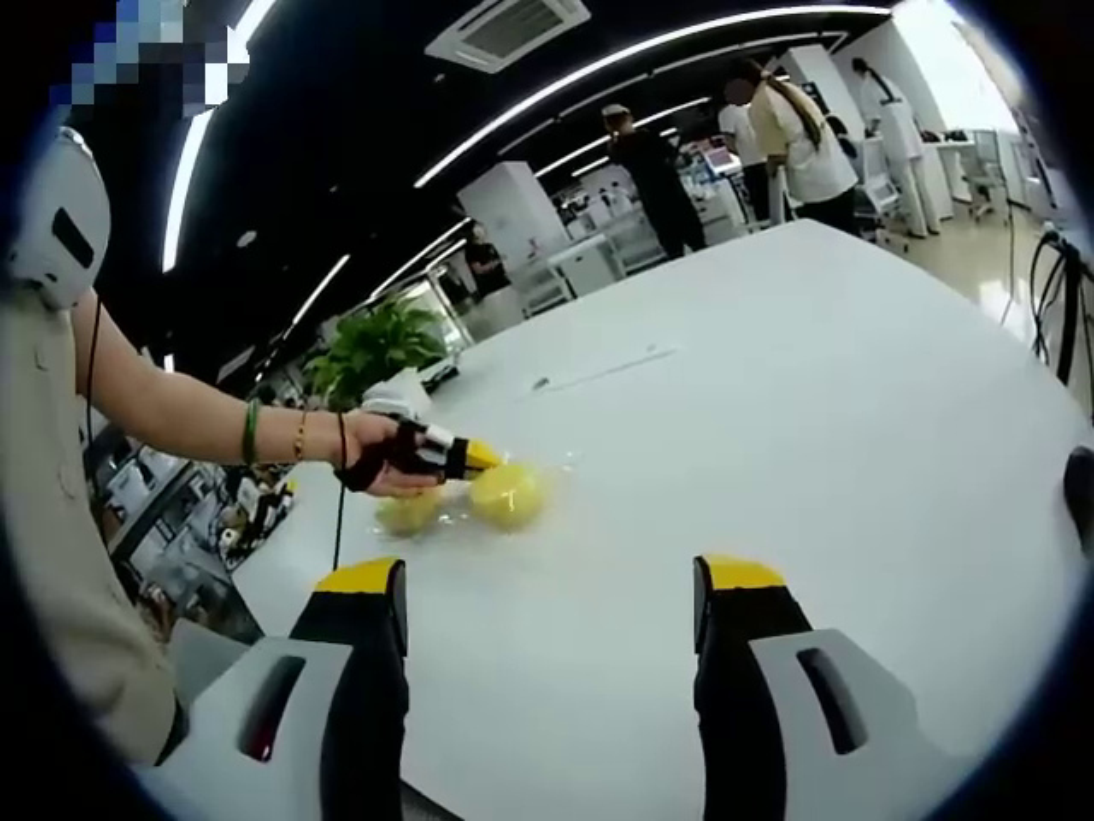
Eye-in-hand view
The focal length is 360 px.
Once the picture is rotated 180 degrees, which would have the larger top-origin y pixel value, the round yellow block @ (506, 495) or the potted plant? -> the potted plant
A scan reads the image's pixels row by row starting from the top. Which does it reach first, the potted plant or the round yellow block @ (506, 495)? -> the potted plant
